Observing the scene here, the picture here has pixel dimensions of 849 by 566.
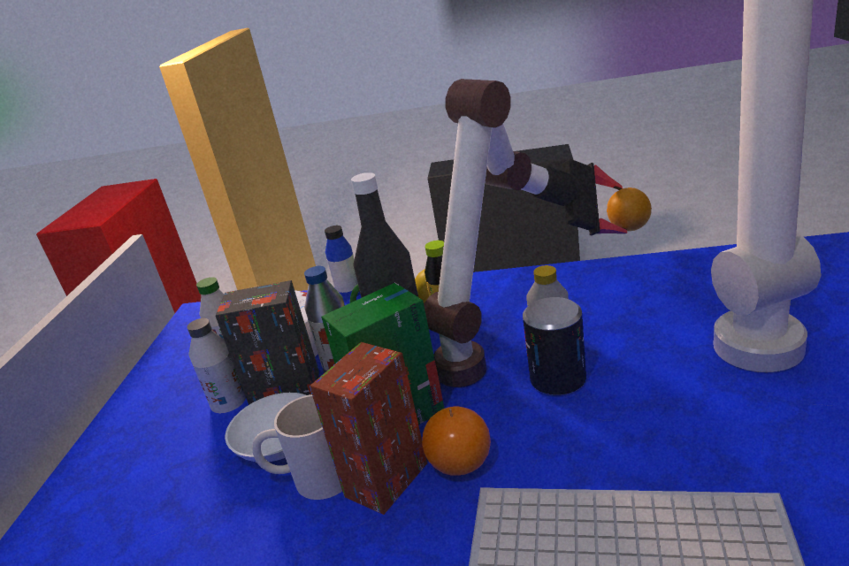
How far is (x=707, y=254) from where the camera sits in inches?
44.06

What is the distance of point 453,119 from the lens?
850 mm

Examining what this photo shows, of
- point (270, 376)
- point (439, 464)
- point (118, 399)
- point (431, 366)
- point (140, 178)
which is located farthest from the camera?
point (140, 178)

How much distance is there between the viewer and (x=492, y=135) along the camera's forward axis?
87.2 centimetres

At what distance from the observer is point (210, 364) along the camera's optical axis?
92.2 cm

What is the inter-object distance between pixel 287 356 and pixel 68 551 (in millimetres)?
339

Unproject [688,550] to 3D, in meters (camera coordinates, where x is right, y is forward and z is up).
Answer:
(0.245, 0.622, -0.248)

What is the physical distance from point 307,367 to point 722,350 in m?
0.553

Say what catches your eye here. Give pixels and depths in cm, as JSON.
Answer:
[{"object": "box", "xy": [370, 425], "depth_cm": 69.9}, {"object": "mug", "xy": [302, 450], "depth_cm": 74.5}]

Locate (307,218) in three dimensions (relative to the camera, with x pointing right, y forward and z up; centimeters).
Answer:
(-63.7, 364.5, 34.9)

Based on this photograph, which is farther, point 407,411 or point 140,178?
point 140,178

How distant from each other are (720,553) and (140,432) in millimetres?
757

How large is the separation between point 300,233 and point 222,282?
0.641 metres

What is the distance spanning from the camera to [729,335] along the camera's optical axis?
862 mm

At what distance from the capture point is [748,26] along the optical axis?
2.282ft

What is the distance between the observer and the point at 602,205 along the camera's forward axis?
3.147 m

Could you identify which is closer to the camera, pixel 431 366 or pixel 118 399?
pixel 431 366

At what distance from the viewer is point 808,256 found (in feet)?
2.613
